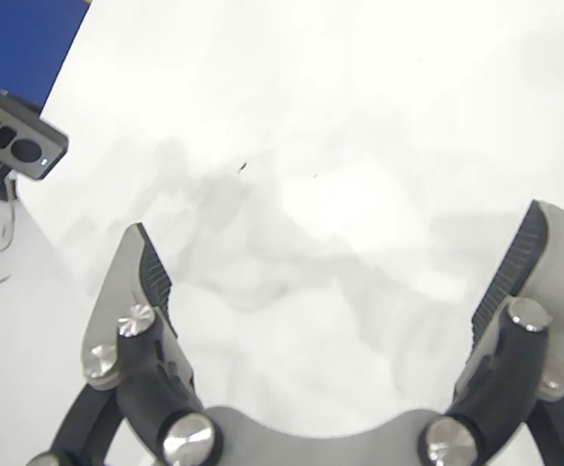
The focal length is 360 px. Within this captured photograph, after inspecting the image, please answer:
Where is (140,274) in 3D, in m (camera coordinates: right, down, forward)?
(-0.038, 0.012, 0.103)

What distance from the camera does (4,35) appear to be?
112.8 centimetres

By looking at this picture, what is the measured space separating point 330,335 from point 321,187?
4.22 inches

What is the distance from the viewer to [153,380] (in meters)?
0.08

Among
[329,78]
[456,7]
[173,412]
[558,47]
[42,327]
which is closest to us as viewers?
[173,412]

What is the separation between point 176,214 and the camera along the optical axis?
361mm

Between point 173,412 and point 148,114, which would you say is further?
point 148,114

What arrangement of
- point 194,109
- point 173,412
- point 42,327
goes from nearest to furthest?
point 173,412 < point 194,109 < point 42,327

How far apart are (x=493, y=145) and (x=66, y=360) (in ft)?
7.08

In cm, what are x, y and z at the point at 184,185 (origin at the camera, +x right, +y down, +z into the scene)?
(-9.1, -4.7, 36.1)

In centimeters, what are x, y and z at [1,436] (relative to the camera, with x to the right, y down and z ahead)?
(-160.2, 116.9, 214.9)

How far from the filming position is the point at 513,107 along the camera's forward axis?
19.9 cm

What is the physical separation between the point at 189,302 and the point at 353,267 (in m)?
0.16

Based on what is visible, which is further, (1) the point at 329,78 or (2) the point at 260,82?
(2) the point at 260,82

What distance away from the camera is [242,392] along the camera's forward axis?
0.28 m

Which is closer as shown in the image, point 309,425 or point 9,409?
point 309,425

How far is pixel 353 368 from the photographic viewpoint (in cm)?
23.6

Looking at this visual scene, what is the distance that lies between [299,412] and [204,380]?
0.304 ft

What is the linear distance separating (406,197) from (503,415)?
185 mm

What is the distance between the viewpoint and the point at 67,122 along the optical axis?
54.2 cm

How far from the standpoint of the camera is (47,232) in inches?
20.40

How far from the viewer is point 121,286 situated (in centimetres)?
9.9
